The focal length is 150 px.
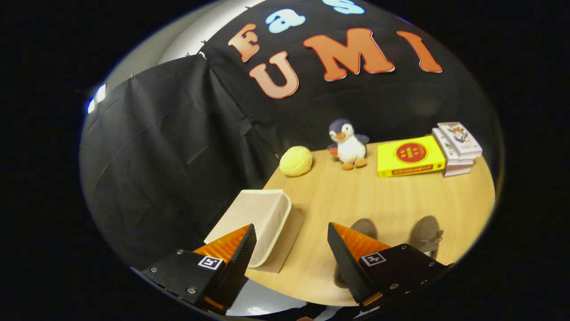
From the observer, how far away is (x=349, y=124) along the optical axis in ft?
1.74

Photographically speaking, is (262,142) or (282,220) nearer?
(282,220)

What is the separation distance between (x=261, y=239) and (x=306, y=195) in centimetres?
30.5

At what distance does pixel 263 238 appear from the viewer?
0.31 m

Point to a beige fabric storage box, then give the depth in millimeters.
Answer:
(262, 214), 362 millimeters

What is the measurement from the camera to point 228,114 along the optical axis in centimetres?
92.6

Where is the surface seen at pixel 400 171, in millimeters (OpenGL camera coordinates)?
(374, -20, -397)

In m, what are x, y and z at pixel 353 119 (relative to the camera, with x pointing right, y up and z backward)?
(0.328, 0.279, -0.671)

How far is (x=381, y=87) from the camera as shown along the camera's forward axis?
474 mm

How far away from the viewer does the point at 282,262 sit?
1.143ft

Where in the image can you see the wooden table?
(356, 196)

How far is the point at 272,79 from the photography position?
721 millimetres

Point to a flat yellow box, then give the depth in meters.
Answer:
(409, 155), 0.395 meters

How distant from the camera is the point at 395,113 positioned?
0.52 meters

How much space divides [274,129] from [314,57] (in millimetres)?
637

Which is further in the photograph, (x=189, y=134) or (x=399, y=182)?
(x=189, y=134)

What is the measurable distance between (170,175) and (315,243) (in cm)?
83.4

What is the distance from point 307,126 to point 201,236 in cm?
106.4

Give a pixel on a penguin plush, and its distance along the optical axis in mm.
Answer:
(349,145), 542 mm

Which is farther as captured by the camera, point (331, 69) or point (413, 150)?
point (331, 69)

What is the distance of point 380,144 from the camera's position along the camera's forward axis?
58.6 cm
